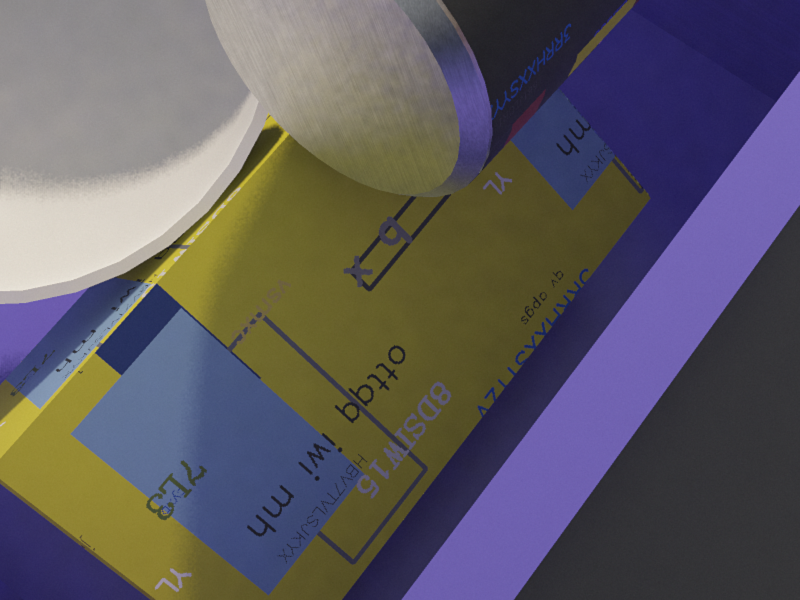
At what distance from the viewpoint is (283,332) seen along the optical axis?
284 millimetres

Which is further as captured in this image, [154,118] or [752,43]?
[752,43]

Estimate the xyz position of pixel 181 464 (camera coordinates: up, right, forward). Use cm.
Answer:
(-3.8, -5.1, 27.4)

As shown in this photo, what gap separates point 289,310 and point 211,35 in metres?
0.080

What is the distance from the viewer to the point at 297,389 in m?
0.286

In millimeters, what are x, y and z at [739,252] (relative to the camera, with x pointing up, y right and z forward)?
(8, 57, 199)

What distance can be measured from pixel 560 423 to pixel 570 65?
0.281 feet

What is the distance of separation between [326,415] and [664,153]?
164mm

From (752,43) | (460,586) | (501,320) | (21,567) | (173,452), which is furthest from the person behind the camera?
(752,43)

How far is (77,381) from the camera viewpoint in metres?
0.263

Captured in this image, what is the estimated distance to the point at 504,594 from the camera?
181 mm

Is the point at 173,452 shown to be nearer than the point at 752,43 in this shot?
Yes

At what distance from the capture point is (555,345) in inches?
14.49

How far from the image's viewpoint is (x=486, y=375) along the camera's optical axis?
309mm

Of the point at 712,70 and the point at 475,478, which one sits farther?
the point at 712,70

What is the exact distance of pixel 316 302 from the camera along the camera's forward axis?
28.7 centimetres

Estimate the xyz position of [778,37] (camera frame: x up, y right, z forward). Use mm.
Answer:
(82, 118, 368)

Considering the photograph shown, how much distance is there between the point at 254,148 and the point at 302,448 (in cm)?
7.6

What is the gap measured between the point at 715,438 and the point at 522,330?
0.286 feet

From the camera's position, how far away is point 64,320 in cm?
31.5

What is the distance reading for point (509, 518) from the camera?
0.185 metres

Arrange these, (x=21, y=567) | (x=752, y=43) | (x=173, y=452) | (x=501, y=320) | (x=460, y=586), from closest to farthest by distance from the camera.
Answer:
(x=460, y=586) < (x=173, y=452) < (x=501, y=320) < (x=21, y=567) < (x=752, y=43)

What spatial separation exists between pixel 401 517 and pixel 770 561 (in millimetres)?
122
